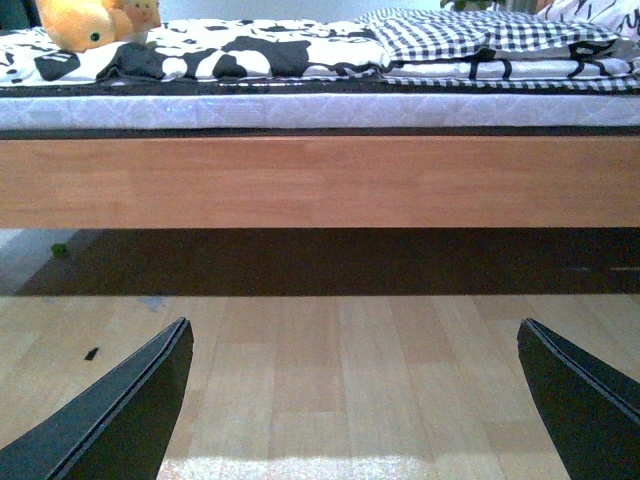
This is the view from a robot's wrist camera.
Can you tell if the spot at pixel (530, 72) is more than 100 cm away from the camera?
No
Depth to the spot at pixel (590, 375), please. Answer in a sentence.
It's 7.5 cm away.
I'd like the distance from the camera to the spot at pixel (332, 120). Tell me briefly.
Estimated at 69.4 cm.
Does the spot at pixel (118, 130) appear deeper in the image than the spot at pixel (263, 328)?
No
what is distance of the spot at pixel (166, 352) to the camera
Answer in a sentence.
It's roughly 8.5 cm from the lens.
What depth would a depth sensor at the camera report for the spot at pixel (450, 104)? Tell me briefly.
67.8 cm.
